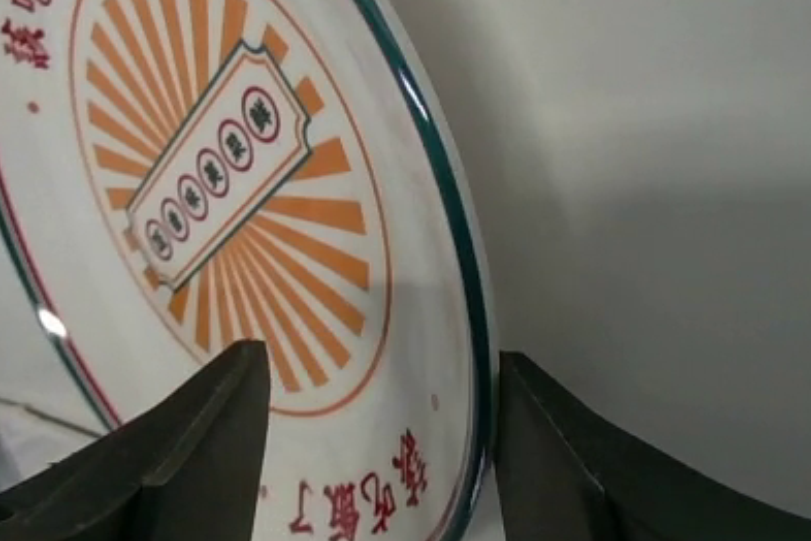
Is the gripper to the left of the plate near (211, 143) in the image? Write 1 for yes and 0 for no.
0
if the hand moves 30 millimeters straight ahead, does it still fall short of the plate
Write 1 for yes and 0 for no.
1
